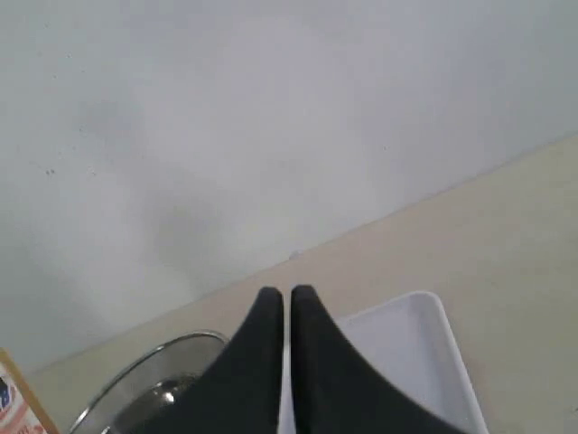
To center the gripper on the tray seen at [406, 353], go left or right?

The answer is right.

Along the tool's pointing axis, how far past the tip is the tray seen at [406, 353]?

Approx. 25.6 centimeters.

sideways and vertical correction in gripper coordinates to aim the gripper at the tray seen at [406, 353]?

The gripper should go 12.1 centimeters to the right and 22.5 centimeters down.

